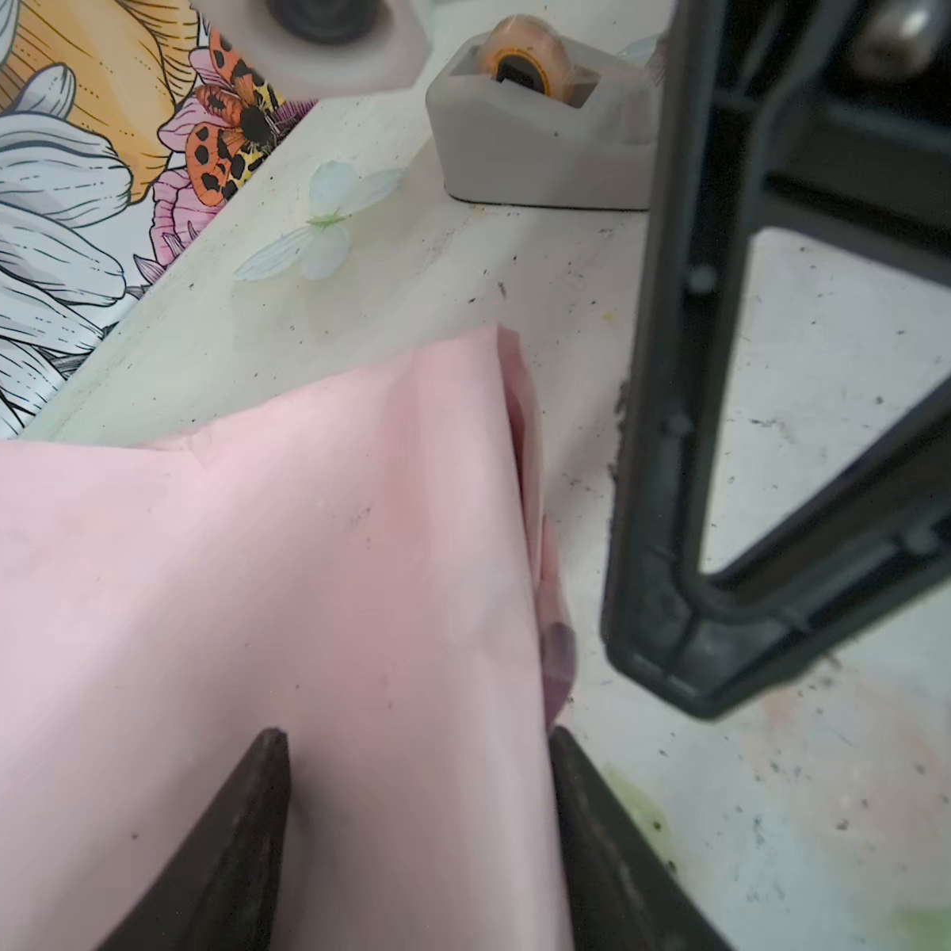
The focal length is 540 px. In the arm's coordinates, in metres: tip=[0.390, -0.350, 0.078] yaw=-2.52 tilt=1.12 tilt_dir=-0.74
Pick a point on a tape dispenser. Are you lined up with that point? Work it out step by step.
Tape dispenser: pixel (539, 124)
Spot straight below the gripper: (411, 767)
Error right in the image ≈ 0.049 m
Error up in the image ≈ 0.227 m
Image right, in the arm's axes = (cos(yaw), sin(yaw)) = (cos(-2.52), sin(-2.52)) = (-0.813, -0.582)
Image up, in the arm's axes = (-sin(yaw), cos(yaw)) = (0.582, -0.813)
Move = error right × image right + error up × image up = 0.049 × (-0.813, -0.582) + 0.227 × (0.582, -0.813) = (0.092, -0.213) m
Goal = tip + move = (0.390, -0.350) + (0.092, -0.213) = (0.482, -0.563) m
Distance to move = √(0.092² + (-0.213)²) = 0.232 m
Lined up (within 0.02 m)? 0.232 ≥ 0.02, so no
